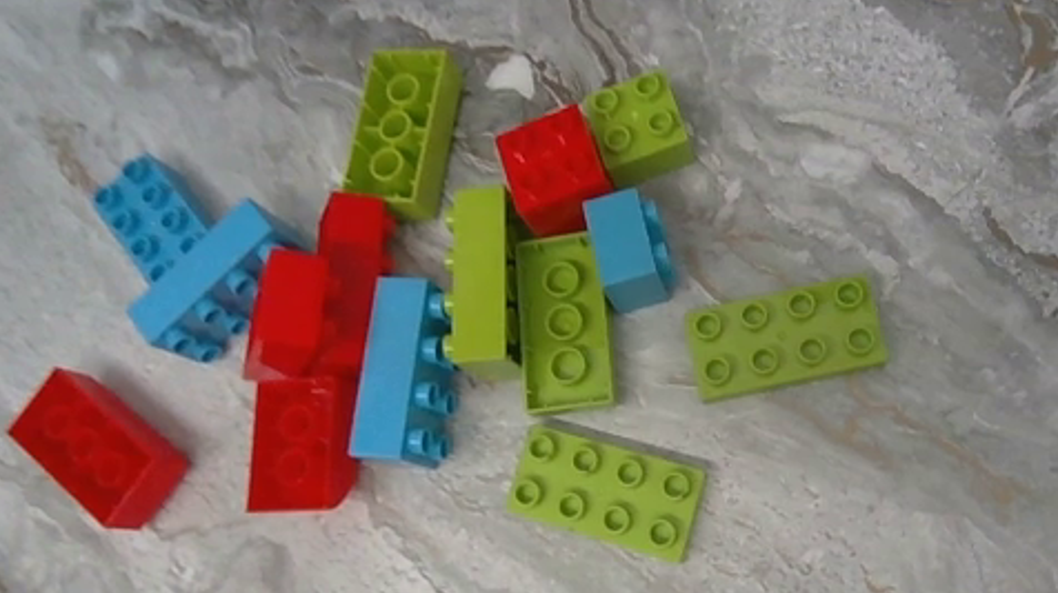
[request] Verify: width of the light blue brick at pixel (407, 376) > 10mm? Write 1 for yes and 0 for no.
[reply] 1
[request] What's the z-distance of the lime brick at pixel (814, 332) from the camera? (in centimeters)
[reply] 29.2cm or so.
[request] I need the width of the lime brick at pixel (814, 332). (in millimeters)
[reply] Approximately 31mm.
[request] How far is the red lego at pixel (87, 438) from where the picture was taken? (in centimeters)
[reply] Around 32.7cm.
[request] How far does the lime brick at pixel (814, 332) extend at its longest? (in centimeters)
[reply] Best guess, 6.3cm.
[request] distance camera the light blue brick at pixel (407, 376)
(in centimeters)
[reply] Close to 29.4cm.
